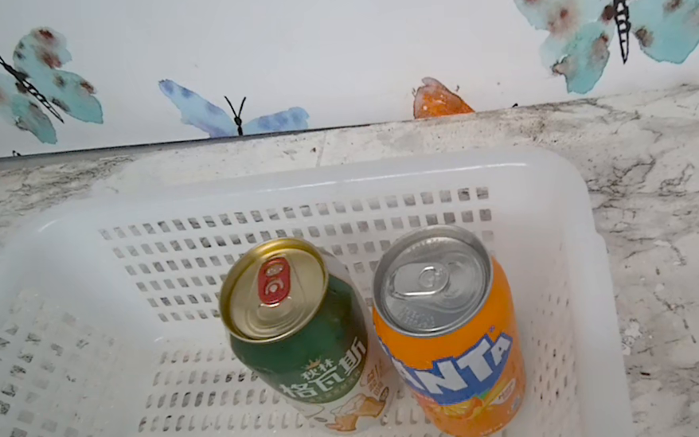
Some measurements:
[request] What's the range from the camera to the gold-top can @ <295, 336>, in millimeters? Roughly is fine. Answer in a sentence.
[reply] I'd estimate 237 millimetres.
[request] Let me know the depth of the point at <95, 216>. (Unit: millimeters) Roughly is fine. Answer in a sentence.
[reply] It's roughly 357 millimetres from the lens.
[request] Based on this photo, what's the distance between the point at <263, 271> and the gold-top can @ <295, 336>, in millimeters? Roughly is fine. Answer in a sentence.
[reply] It comes to 37 millimetres.
[request] In the actual world, the Fanta can @ <453, 353> is how far from the point at <256, 46>, in millimeters? Roughly is fine. Tell me briefly.
[reply] Approximately 353 millimetres.
[request] camera to the point at <263, 271> longer than camera to the Fanta can @ <453, 353>? Yes or no?
[reply] Yes.
[request] Is the point at <256, 46> set back farther from the camera than the point at <121, 251>? Yes or no?
[reply] Yes.
[request] How far apart are the point at <698, 316> and the point at <124, 303> in real space, point to point, in millimeters? Roughly is fine. Answer in a sentence.
[reply] That's roughly 370 millimetres.
